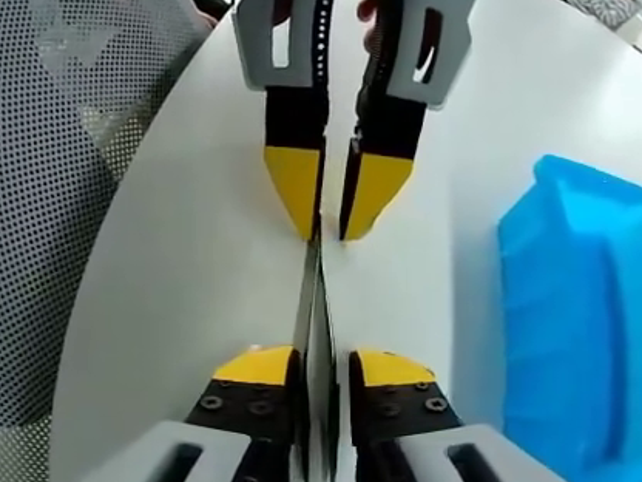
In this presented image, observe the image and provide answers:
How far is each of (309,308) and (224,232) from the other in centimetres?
5.2

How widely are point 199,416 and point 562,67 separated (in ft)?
1.452

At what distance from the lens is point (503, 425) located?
11.8 cm

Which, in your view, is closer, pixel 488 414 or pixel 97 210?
pixel 488 414

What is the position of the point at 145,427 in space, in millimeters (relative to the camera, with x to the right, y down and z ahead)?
(-73, 81, 107)

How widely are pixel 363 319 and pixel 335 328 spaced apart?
1.3 cm

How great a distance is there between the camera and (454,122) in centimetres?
19.4

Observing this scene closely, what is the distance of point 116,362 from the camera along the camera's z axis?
0.117 m

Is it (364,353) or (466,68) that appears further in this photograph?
(466,68)

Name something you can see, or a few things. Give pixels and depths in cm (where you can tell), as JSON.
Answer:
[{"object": "container", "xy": [593, 320]}, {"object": "tweezers", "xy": [314, 289], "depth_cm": 14.1}]

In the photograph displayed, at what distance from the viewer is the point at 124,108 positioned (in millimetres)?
177

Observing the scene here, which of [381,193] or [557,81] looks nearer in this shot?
[381,193]

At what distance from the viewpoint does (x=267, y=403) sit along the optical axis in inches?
2.97

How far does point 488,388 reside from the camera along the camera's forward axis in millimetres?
126

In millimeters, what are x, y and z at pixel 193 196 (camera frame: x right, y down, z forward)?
(-64, -21, 154)

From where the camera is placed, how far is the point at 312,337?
0.132 meters

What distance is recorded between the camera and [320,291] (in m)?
0.141

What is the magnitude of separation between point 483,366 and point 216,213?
0.146 metres
